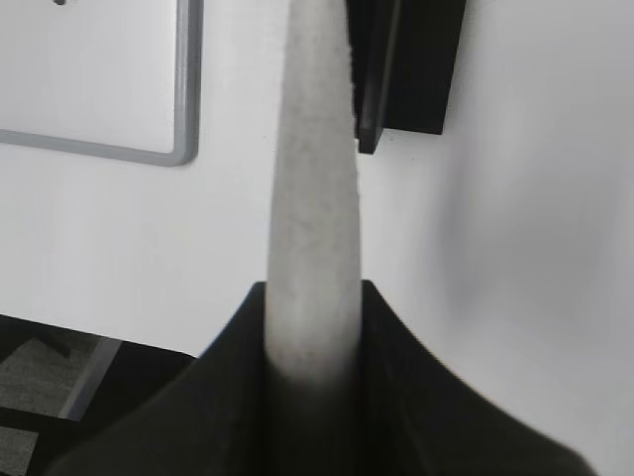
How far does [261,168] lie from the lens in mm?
275

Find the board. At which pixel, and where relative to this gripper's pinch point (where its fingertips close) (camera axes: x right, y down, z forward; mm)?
(185, 98), offset (-72, -91, 145)

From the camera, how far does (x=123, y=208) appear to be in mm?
296

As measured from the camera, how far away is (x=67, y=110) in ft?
0.916

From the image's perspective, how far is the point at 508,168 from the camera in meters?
0.252

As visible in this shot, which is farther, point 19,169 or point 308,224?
point 19,169

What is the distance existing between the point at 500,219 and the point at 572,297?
59 mm

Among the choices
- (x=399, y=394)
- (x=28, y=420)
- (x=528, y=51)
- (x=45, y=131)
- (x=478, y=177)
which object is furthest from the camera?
(x=28, y=420)

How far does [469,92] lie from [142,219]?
200 mm

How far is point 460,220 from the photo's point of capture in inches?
10.38

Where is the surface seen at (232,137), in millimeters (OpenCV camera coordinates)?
(-49, -46, 273)

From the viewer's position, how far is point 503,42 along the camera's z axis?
0.236m

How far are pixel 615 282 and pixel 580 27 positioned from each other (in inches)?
5.16

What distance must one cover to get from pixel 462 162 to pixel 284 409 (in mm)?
198

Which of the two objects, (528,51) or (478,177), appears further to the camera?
(478,177)

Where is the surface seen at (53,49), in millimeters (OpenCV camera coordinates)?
(-146, -94, 270)

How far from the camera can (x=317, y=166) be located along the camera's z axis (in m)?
0.091

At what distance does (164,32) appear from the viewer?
0.257 metres
